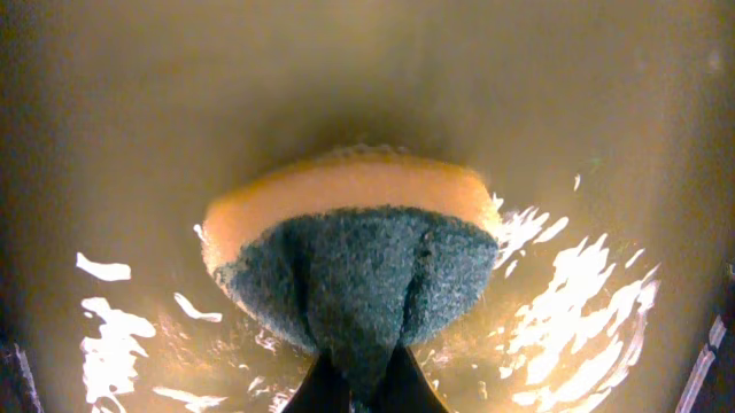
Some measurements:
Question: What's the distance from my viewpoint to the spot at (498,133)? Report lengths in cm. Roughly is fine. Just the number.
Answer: 8

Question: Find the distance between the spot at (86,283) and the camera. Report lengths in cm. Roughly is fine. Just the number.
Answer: 8

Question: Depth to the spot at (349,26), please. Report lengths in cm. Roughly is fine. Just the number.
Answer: 7

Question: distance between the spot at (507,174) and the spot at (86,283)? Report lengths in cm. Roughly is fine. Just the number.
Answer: 10

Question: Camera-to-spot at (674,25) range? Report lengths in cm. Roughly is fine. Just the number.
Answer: 7

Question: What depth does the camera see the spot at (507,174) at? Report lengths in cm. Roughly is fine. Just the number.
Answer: 8

